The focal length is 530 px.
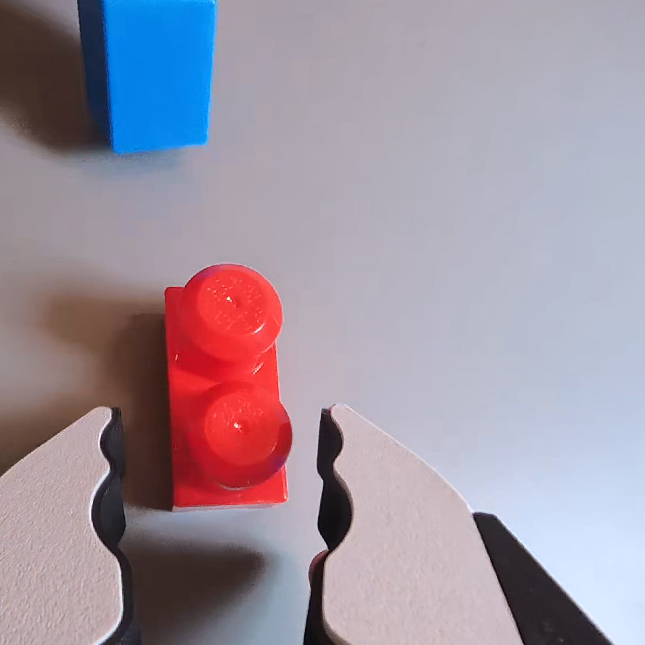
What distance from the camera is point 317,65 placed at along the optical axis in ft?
0.76

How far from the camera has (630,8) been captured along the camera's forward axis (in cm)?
29.7

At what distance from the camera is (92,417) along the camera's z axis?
0.11m

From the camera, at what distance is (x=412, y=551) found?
0.08 m

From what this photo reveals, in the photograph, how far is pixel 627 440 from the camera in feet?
0.67

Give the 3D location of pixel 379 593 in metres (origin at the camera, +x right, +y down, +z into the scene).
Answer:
(0.008, 0.040, 0.073)

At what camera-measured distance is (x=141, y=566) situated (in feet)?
0.44

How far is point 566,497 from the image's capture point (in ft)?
0.62

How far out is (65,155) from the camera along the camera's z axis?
7.17 inches

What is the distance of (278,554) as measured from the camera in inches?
5.88
